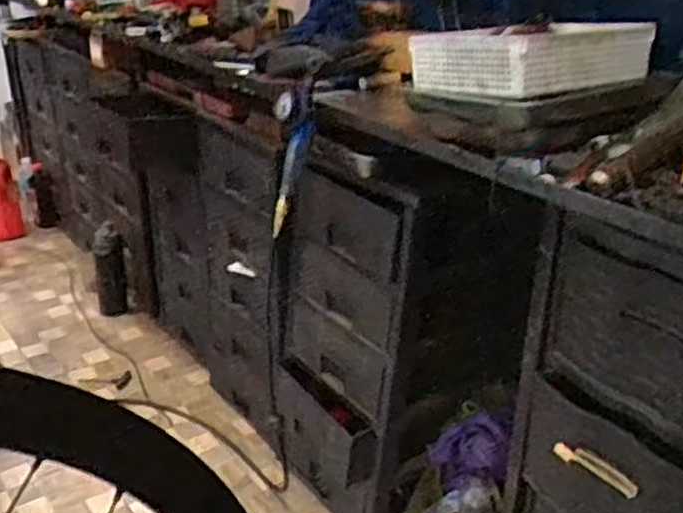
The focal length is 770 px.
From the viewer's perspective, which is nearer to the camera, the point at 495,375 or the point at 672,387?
the point at 672,387

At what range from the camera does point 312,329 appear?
1605 mm

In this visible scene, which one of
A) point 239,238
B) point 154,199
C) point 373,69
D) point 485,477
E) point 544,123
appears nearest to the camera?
point 544,123

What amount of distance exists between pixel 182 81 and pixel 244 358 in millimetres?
683

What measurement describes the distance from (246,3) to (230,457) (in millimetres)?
1222

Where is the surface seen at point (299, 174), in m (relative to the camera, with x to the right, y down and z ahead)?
(-0.083, -0.161, 1.509)

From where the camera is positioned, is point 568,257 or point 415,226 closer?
point 568,257

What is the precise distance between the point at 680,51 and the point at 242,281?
100.7 centimetres

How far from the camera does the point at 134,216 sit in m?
2.410

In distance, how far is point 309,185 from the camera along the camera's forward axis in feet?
4.875

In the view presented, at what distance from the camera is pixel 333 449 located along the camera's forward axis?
156.8cm

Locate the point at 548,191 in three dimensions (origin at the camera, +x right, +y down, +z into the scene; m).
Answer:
(0.269, -0.085, 0.996)

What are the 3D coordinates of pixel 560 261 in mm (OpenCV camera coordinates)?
(300, 7, 1048)

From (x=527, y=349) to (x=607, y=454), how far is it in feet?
0.619

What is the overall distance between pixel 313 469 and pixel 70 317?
110.0 centimetres

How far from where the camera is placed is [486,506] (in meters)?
1.348

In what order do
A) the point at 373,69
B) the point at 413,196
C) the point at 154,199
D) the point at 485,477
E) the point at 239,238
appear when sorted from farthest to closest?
the point at 154,199 > the point at 239,238 > the point at 373,69 > the point at 485,477 > the point at 413,196

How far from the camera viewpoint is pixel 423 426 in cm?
145.5

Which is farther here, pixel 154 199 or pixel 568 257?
pixel 154 199

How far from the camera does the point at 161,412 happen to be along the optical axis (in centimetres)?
204.0

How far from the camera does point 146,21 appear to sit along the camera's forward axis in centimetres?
205.0

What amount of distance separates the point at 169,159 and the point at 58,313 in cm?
71.2

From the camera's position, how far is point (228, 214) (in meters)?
1.787
